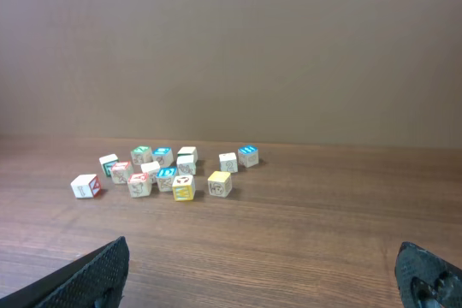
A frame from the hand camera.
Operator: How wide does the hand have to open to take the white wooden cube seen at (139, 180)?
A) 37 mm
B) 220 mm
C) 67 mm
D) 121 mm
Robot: A
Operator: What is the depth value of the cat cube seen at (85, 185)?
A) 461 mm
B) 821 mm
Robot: A
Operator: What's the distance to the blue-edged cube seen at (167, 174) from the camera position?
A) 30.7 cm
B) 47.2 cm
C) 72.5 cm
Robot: B
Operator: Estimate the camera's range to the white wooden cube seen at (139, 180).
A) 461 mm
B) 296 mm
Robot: A
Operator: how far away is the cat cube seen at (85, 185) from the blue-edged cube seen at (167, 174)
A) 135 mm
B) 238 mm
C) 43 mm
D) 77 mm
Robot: A
